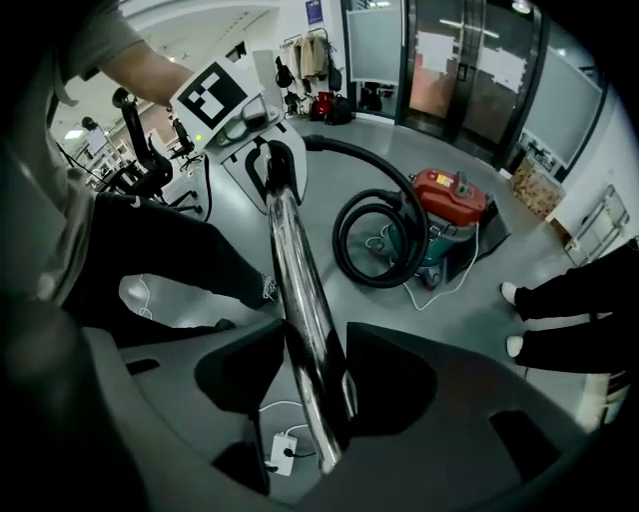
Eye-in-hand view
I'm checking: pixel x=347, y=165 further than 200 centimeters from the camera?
No.
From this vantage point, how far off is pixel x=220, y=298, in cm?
Approx. 74 centimeters.
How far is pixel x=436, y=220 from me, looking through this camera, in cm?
Approx. 41 centimeters.
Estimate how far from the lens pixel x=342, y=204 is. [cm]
Approx. 99 centimeters.
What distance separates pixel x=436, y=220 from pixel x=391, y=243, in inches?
Approx. 10 inches.
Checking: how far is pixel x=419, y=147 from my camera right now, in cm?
Approx. 144 centimeters.
